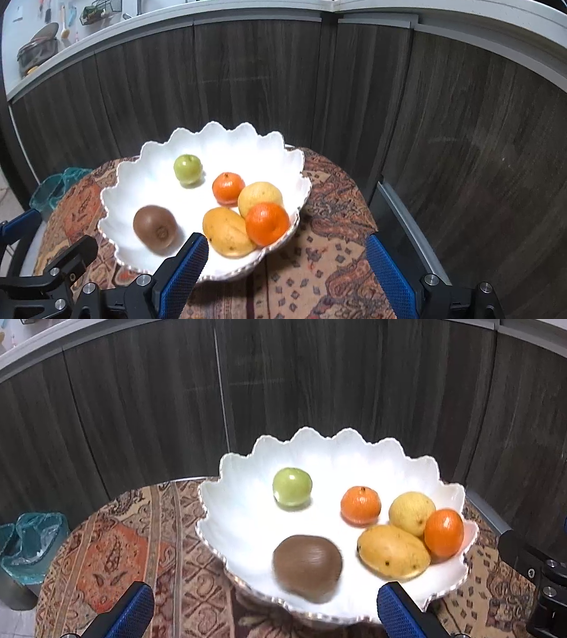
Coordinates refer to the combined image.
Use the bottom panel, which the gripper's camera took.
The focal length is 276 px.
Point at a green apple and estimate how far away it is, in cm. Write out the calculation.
Position in the image: (292, 487)
Edges: (292, 467), (292, 509)
Apparent size = 509 - 467 = 42 px
Actual size ≈ 4.9 cm
Distance = focal length · actual size / apparent size = 276 · 4.9 / 42 = 32.2 cm
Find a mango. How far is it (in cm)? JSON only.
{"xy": [394, 551], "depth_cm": 22.9}
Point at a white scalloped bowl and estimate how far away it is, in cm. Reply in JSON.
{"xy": [244, 510], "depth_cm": 31.4}
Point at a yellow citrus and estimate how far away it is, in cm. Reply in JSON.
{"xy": [411, 512], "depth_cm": 24.7}
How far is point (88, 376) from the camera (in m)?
0.538
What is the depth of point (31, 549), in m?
0.681
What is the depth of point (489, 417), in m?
0.350
